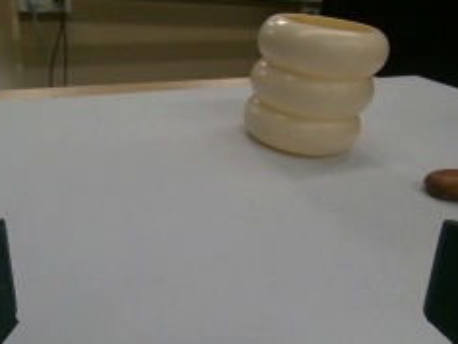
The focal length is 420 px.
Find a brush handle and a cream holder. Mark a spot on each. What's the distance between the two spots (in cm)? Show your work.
Brush handle: at (453, 183), depth ≈ 30.6 cm
Cream holder: at (325, 53), depth ≈ 31.1 cm
Difference across the image ≈ 13.4 cm
Depth difference = 31.1 - 30.6 = 0.5 cm
Distance = √(difference across the image² + depth difference²) = √(13.4² + 0.5²) = 13.4 cm
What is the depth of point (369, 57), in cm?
31.5
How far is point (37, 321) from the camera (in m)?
0.177
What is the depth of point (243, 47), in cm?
163.2
